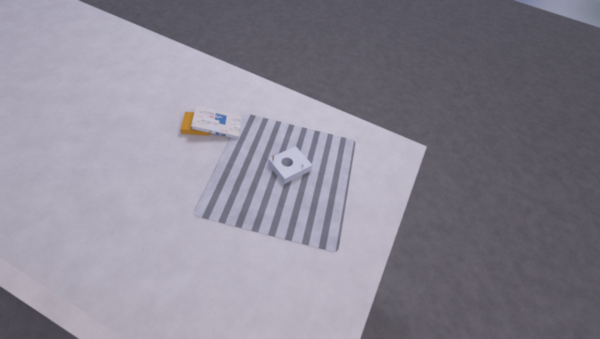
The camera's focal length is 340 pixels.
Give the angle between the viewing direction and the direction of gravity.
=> about 39°
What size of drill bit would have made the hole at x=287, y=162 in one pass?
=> about 0.037 m
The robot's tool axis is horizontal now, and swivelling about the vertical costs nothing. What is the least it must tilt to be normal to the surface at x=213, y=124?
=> about 77°
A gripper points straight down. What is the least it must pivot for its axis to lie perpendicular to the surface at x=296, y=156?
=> about 1°
